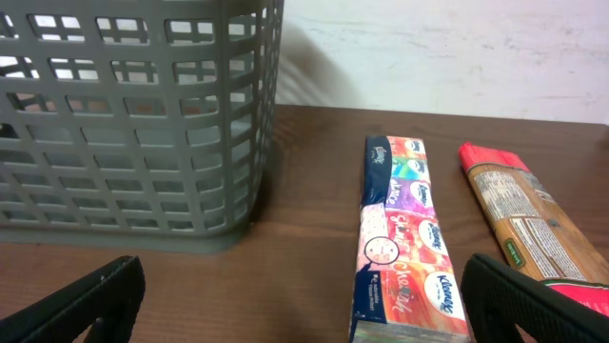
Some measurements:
Measure how far the spot at pixel (92, 258) and the spot at pixel (310, 267) are from each other. I need it in centimeters. No need to be exact. Answer: 21cm
What's the depth of the spot at pixel (181, 297) in this frame, in centimeters? No need to be exact. Answer: 27cm
If I'm looking through this camera, how far away is the spot at pixel (310, 267), in centimeters? No need to be exact. Answer: 30cm
What's the distance from my viewpoint to the spot at pixel (524, 304), in centimeters? No need to be exact. Answer: 7cm
How far is the spot at pixel (542, 227) from the spot at pixel (181, 297), in centimeters? No need to be exact. Answer: 35cm
The spot at pixel (363, 285) — depth, in centimeters? No need to be exact. Answer: 23cm
Work out whether the spot at pixel (542, 227) or the spot at pixel (576, 45) is the more distant one. Answer: The spot at pixel (576, 45)
Give me the depth of the spot at pixel (92, 258). I need it in centimeters. No need to be exact. Answer: 30cm
